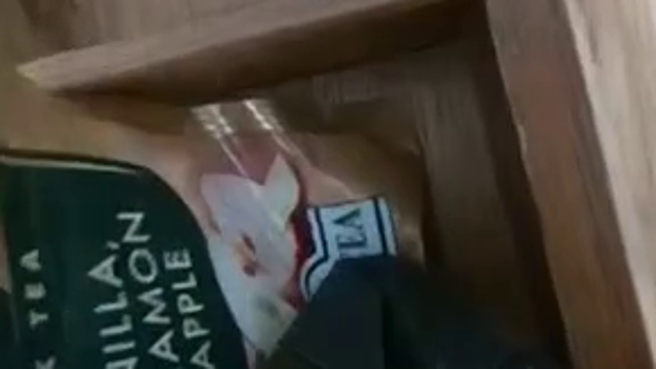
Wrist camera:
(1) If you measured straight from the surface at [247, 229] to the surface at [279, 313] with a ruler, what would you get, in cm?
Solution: approximately 1.2cm
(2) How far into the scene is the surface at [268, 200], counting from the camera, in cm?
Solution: approximately 10.0cm
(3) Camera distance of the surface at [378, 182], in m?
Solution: approximately 0.108m
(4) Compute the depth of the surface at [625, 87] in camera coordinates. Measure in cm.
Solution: approximately 11.3cm
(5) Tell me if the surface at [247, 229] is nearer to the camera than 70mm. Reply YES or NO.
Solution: NO
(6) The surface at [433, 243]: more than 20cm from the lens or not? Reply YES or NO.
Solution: NO
